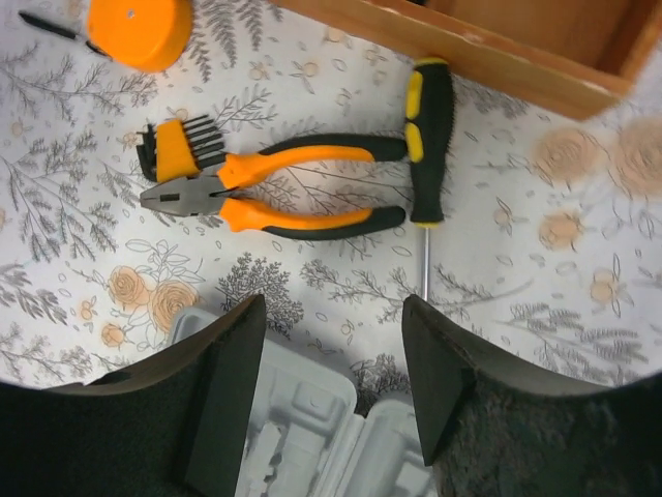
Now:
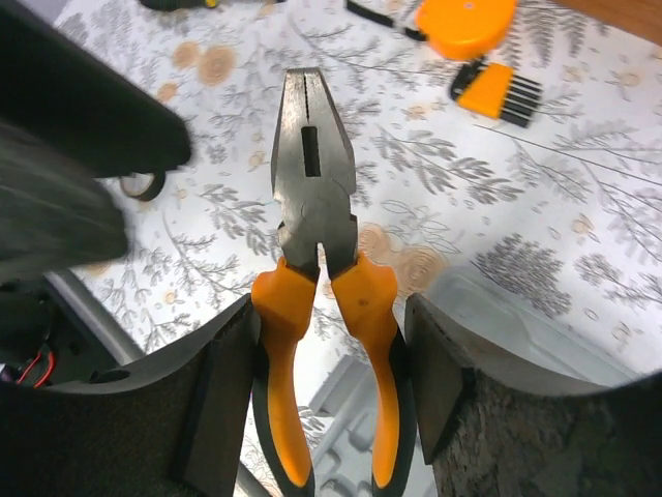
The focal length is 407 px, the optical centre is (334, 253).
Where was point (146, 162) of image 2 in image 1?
moved
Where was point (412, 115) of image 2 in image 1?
[128, 143]
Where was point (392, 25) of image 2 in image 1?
[76, 39]
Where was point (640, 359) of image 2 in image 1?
[365, 347]
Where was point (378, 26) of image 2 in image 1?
[64, 40]
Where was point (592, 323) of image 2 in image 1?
[323, 324]
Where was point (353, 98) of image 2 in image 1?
[67, 133]
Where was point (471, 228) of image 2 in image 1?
[207, 254]
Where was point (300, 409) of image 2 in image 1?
hidden
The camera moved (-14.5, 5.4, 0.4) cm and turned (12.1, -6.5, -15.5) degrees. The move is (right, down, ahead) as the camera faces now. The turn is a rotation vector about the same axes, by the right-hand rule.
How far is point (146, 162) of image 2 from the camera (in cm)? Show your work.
Match in image 1: it moved, so can't triangulate
Estimated depth: about 11.0 cm
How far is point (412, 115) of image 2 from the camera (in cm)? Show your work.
Match in image 1: (128, 143)
Lens distortion: small
Without the rotation = (128, 143) rotated by (-12.1, 6.5, 15.5) degrees = (212, 193)
Parallax in x = 212 - 412 = -200 px
Pixels from centre = 212 - 334 = -122 px
Depth = (focal length * move right - pixels from centre * move ahead) / parallax = (407 * (-14.5) - (-122) * 0.4) / (-200) = (-5901.5 - (-48.8)) / (-200) = -5852.7 / (-200) = 29.3 cm
